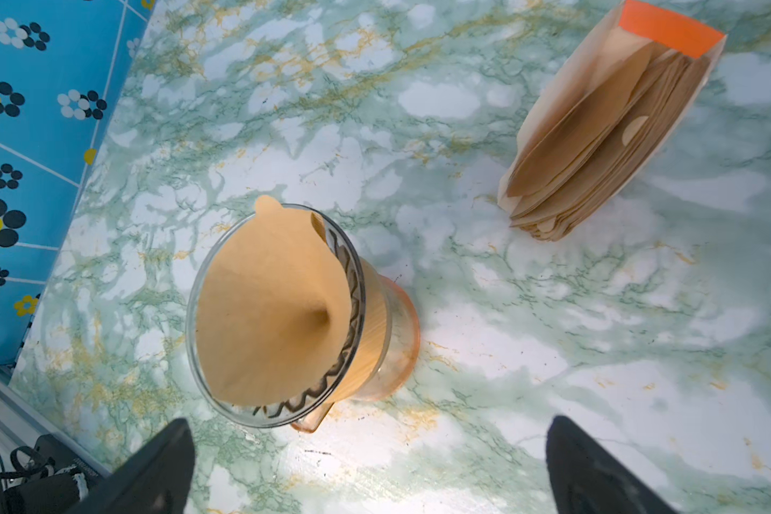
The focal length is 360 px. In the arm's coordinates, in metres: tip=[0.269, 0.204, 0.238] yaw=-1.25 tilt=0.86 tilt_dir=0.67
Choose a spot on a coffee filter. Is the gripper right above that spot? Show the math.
Coffee filter: pixel (270, 302)
Where the gripper would land: (467, 382)
Gap right in the picture ~ -0.107 m
Gap up in the picture ~ 0.051 m
Picture right, in the arm's axes = (cos(yaw), sin(yaw)) = (cos(-1.25), sin(-1.25)) = (0.315, -0.949)
Picture up, in the arm's axes = (-sin(yaw), cos(yaw)) = (0.949, 0.315)
Move = gap right * picture right + gap up * picture up = -0.107 * (0.315, -0.949) + 0.051 * (0.949, 0.315) = (0.015, 0.118) m
Goal = tip + move = (0.269, 0.204) + (0.015, 0.118) = (0.284, 0.322) m
Length of the move = sqrt(0.015**2 + 0.118**2) = 0.119 m
Lined up (within 0.02 m)? 0.119 >= 0.02, so no
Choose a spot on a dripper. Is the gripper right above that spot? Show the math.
Dripper: pixel (303, 401)
Where the gripper would land: (467, 382)
Gap right in the picture ~ -0.059 m
Gap up in the picture ~ 0.000 m
Picture right, in the arm's axes = (cos(yaw), sin(yaw)) = (cos(-1.25), sin(-1.25)) = (0.315, -0.949)
Picture up, in the arm's axes = (-sin(yaw), cos(yaw)) = (0.949, 0.315)
Move = gap right * picture right + gap up * picture up = -0.059 * (0.315, -0.949) + 0.000 * (0.949, 0.315) = (-0.019, 0.056) m
Goal = tip + move = (0.269, 0.204) + (-0.019, 0.056) = (0.250, 0.260) m
Length of the move = sqrt((-0.019)**2 + 0.056**2) = 0.059 m
Lined up (within 0.02 m)? 0.059 >= 0.02, so no
